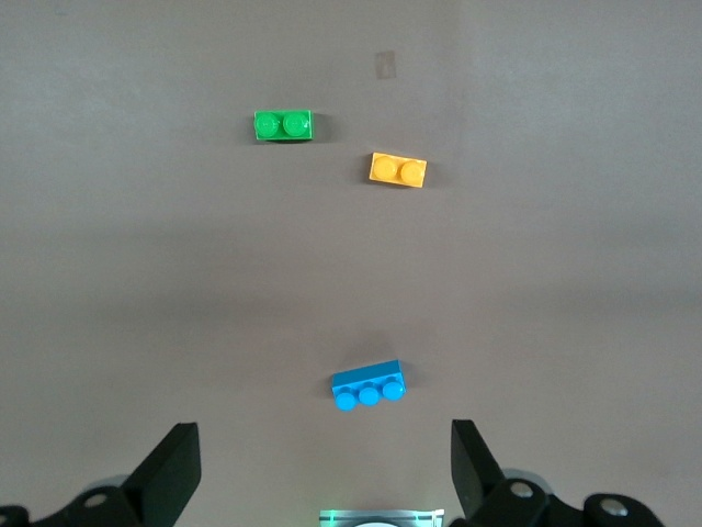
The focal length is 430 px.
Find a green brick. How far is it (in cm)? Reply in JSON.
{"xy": [274, 125], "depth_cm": 46.3}
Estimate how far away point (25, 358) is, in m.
0.587
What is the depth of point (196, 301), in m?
0.566
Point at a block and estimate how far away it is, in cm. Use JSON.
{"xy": [364, 384], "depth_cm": 55.6}
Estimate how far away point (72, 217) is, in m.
0.537
